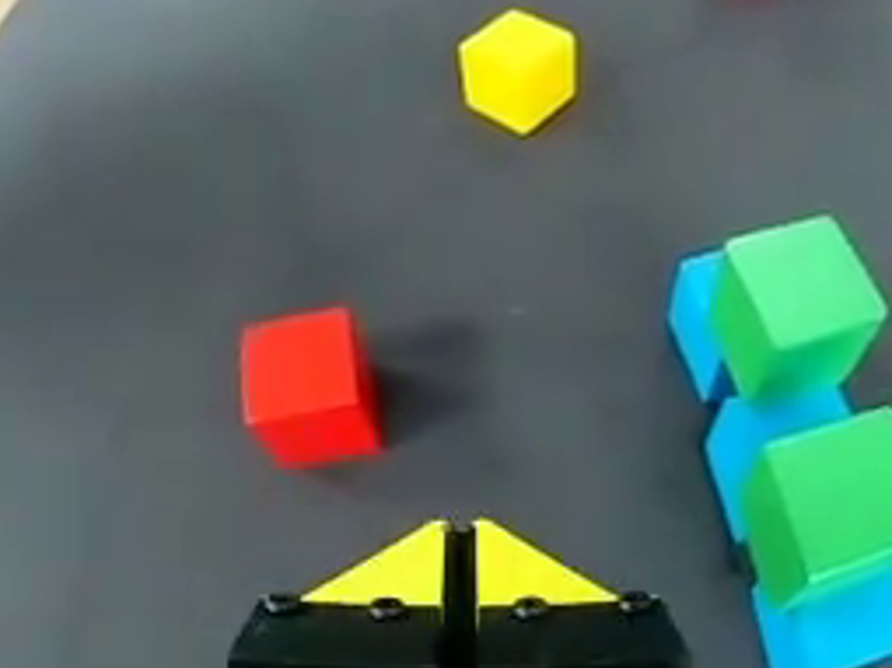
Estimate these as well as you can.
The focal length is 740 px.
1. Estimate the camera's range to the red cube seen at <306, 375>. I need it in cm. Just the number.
18.2
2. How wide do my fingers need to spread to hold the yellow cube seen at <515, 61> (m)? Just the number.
0.047
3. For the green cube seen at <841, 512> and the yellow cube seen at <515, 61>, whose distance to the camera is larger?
yellow cube
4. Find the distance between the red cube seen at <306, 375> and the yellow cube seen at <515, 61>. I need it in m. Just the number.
0.136
